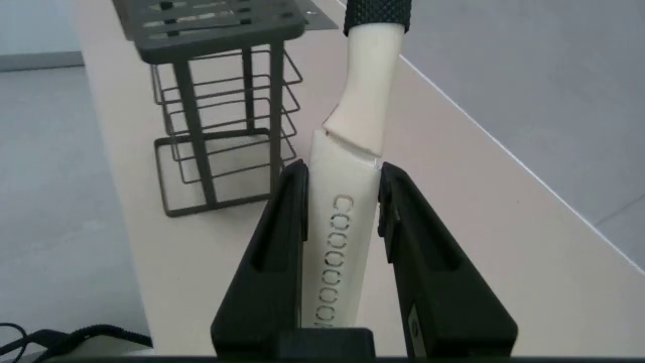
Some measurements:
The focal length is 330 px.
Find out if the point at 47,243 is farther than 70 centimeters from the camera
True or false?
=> true
